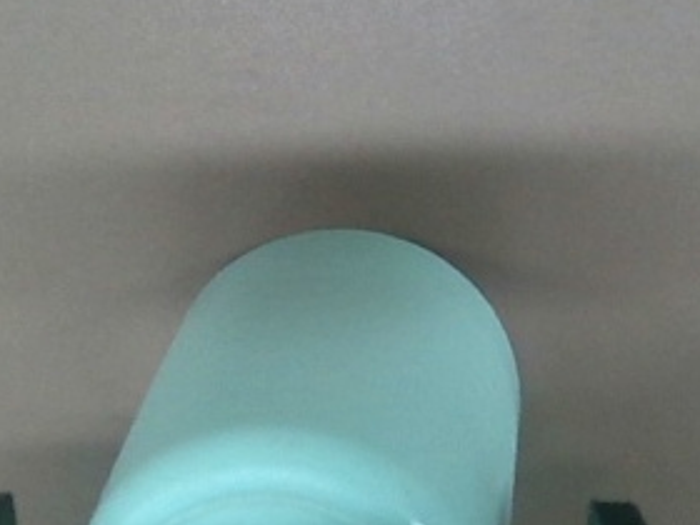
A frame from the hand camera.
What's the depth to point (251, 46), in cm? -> 19.1cm
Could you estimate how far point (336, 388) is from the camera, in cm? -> 13.8cm
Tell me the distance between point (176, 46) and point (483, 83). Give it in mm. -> 62mm
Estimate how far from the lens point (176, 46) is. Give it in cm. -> 19.3cm
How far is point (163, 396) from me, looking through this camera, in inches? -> 5.9in
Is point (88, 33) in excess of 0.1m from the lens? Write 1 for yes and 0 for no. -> 1
